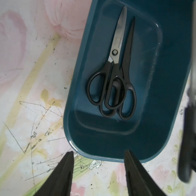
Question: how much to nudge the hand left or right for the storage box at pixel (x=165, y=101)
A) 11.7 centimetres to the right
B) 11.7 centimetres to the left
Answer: A)

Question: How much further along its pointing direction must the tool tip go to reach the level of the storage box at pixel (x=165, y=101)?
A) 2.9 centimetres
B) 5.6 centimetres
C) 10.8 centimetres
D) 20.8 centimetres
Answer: C)

